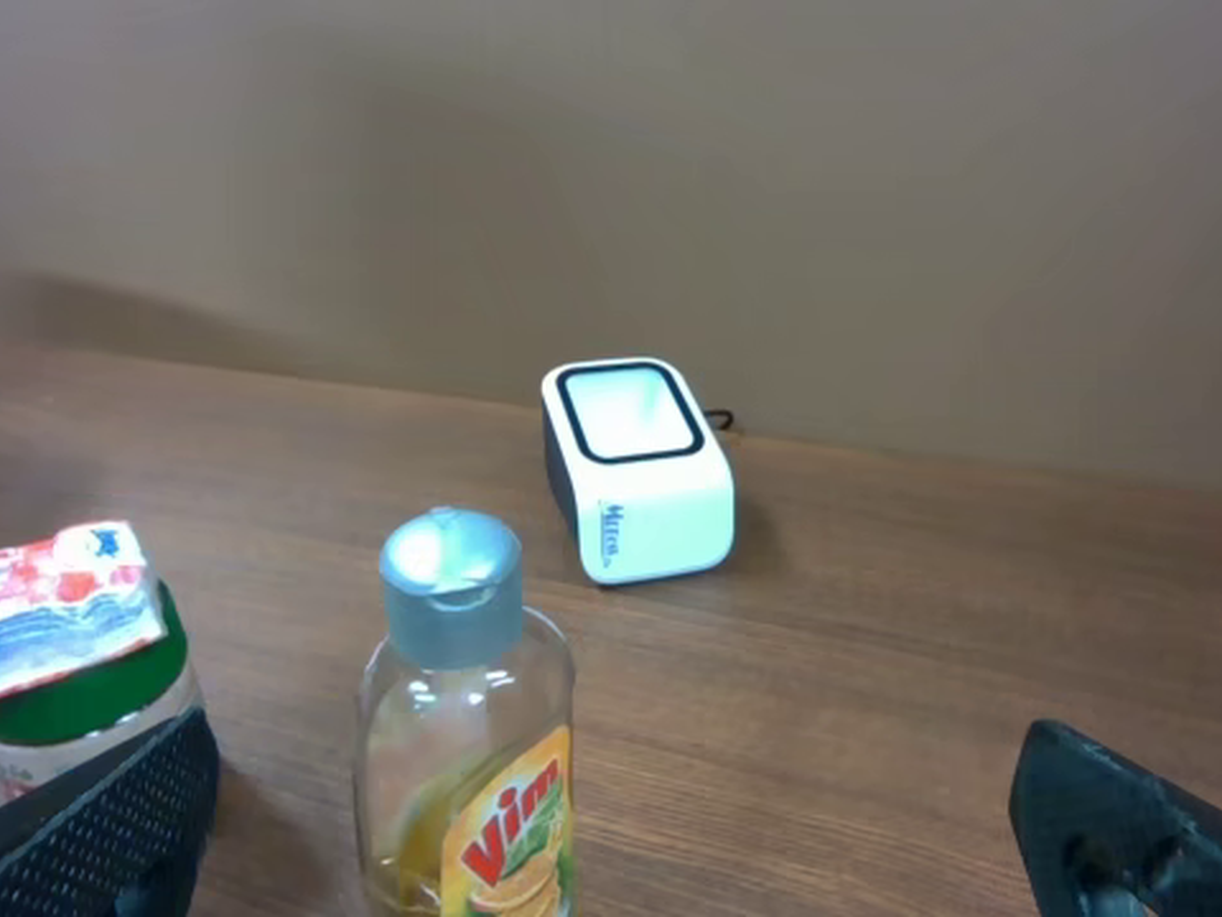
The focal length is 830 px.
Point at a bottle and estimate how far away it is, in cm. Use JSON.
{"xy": [462, 780], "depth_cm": 18.8}
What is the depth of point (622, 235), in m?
0.599
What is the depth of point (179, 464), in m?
0.580
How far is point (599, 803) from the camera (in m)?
0.320
